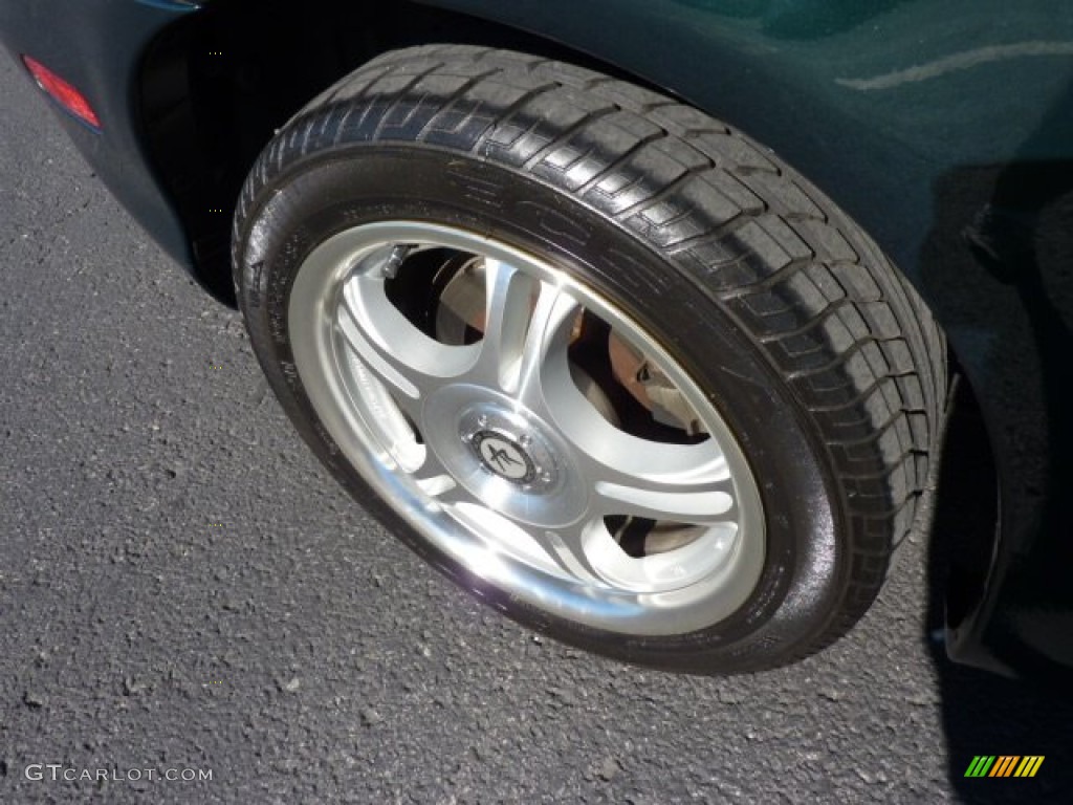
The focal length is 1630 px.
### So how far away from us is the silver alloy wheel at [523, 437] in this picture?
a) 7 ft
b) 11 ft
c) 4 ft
c

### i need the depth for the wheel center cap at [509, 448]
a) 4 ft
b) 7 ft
a

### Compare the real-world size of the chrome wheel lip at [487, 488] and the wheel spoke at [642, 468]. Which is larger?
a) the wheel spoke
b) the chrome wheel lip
b

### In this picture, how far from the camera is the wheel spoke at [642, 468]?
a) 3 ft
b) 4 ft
b

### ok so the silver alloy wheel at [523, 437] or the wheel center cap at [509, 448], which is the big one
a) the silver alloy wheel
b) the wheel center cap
a

